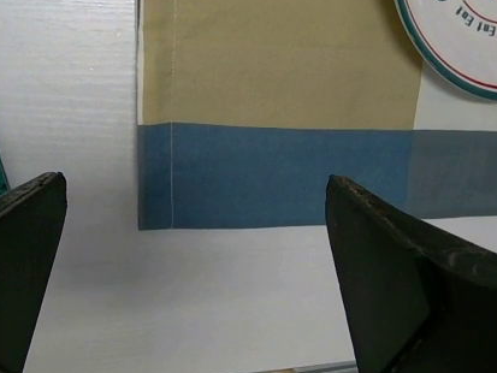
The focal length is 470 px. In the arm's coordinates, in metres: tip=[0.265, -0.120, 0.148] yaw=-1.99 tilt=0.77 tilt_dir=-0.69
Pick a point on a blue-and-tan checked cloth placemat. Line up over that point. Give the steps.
Blue-and-tan checked cloth placemat: pixel (255, 19)
Where the gripper would land: (145, 127)
Gap right in the image ≈ 0.065 m
Gap up in the image ≈ 0.062 m
Image right, in the arm's axes = (cos(yaw), sin(yaw)) = (cos(-1.99), sin(-1.99)) = (-0.407, -0.913)
Image up, in the arm's axes = (-sin(yaw), cos(yaw)) = (0.913, -0.407)
Move = gap right × image right + gap up × image up = 0.065 × (-0.407, -0.913) + 0.062 × (0.913, -0.407) = (0.030, -0.085) m
Target = tip + move = (0.265, -0.120) + (0.030, -0.085) = (0.295, -0.205) m
Distance to move = √(0.030² + (-0.085)²) = 0.090 m
Lined up before moving (within 0.02 m)? 0.090 ≥ 0.02, so no
